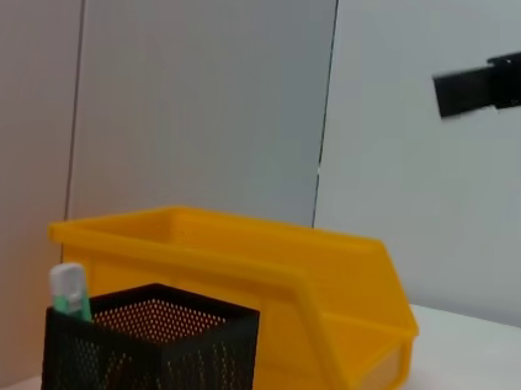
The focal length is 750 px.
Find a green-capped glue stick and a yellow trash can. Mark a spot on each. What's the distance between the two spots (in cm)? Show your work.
Green-capped glue stick: pixel (67, 287), depth ~ 34.9 cm
Yellow trash can: pixel (275, 271), depth ~ 42.8 cm
Gap across the image ~ 8.8 cm
Depth gap = 42.8 - 34.9 = 7.9 cm
Total distance = sqrt(gap across the image**2 + depth gap**2) = sqrt(8.8**2 + 7.9**2) = 11.8 cm
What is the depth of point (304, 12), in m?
0.835
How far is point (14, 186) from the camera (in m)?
0.506
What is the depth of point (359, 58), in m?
0.896
